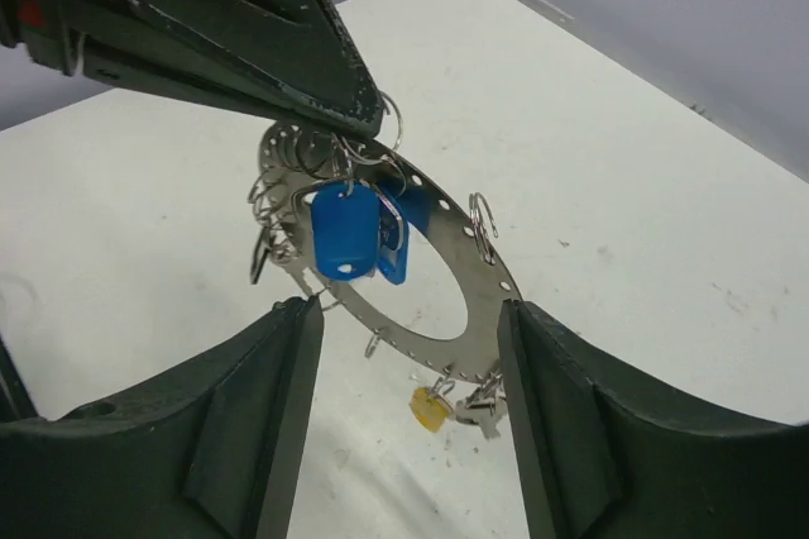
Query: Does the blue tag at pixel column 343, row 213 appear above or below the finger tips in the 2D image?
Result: above
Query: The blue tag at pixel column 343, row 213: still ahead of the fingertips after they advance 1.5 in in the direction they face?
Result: no
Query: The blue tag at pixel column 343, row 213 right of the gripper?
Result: no
